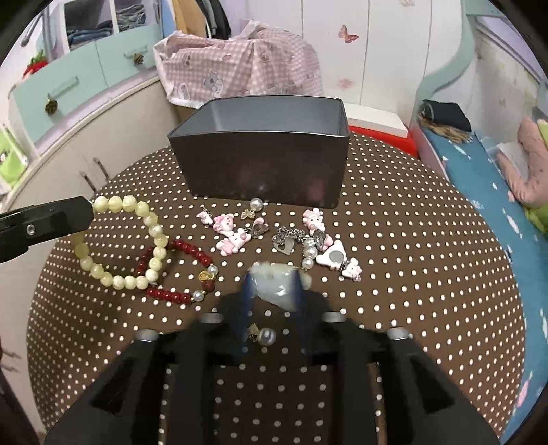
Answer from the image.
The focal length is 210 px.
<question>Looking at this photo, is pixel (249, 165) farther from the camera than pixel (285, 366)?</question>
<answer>Yes.</answer>
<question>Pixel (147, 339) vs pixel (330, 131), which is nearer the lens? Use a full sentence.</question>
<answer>Looking at pixel (147, 339) and pixel (330, 131), what sits nearer the lens is pixel (147, 339).</answer>
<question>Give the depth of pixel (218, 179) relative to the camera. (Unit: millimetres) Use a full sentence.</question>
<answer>Seen from the camera, pixel (218, 179) lies at a depth of 176 mm.</answer>
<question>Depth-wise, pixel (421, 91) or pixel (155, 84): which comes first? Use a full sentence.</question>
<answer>In the comparison between pixel (421, 91) and pixel (155, 84), the closer to the camera is pixel (155, 84).</answer>
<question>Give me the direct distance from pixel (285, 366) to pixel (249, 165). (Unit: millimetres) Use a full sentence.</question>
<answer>Pixel (249, 165) lies at a distance from pixel (285, 366) of about 142 mm.</answer>
